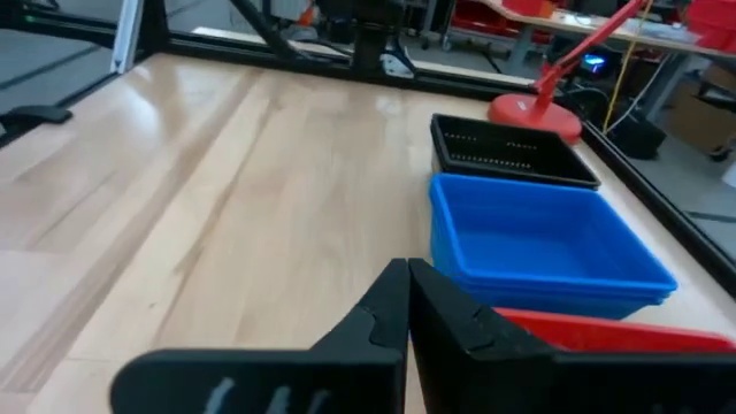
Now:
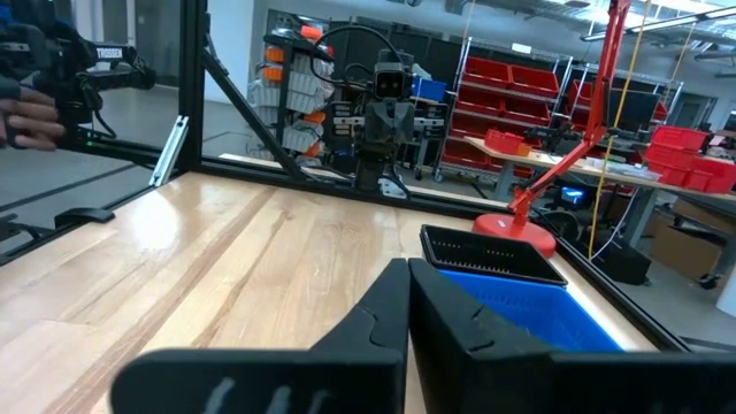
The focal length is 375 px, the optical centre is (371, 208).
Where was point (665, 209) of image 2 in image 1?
[693, 77]
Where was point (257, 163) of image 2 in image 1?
[236, 39]
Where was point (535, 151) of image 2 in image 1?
[559, 11]
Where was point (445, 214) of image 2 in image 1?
[457, 95]
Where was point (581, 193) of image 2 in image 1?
[602, 61]
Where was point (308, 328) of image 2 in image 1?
[305, 244]
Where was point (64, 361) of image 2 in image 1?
[31, 298]
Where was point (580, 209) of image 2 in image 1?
[598, 79]
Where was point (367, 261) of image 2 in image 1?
[369, 158]
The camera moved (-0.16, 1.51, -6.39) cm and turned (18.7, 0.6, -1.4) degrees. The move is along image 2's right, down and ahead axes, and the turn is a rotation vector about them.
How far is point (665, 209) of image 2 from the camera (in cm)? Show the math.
In image 1: (693, 77)
Lens distortion: small
Corrected for the turn = (693, 77) rotated by (-18.7, -0.6, 1.4) degrees = (671, 212)
Shift in x = 671 - 665 = 6 px, too small to triangulate
Depth ≈ 319.1 cm
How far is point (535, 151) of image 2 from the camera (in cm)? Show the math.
In image 1: (559, 11)
Lens distortion: small
Corrected for the turn = (559, 11) rotated by (-18.7, -0.6, 1.4) degrees = (538, 153)
Shift in x = 538 - 535 = 3 px, too small to triangulate
Depth ≈ 261.9 cm
